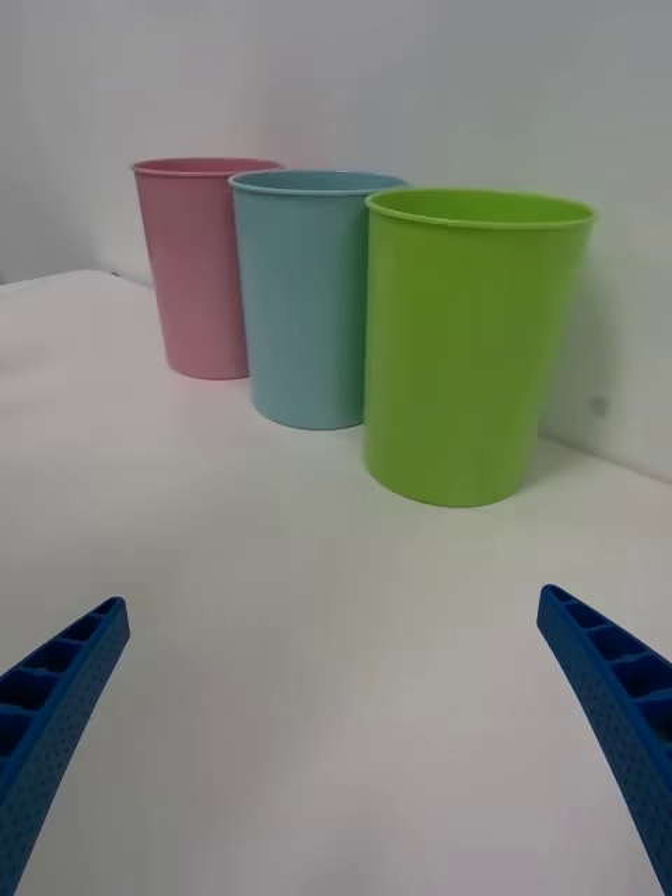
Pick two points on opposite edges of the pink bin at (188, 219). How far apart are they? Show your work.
Real size ≈ 26.4 cm
Opposite edges: (206, 158), (206, 378)
Apparent size = 378 - 158 = 220 px
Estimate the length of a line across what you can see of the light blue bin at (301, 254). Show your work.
Real size ≈ 26.2 cm
Opposite edges: (308, 427), (316, 171)
Apparent size = sqrt((316 - 308)^2 + (427 - 171)^2) = 256 px
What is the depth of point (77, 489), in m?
0.47
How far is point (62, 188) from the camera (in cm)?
98.6
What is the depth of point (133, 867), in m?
0.24
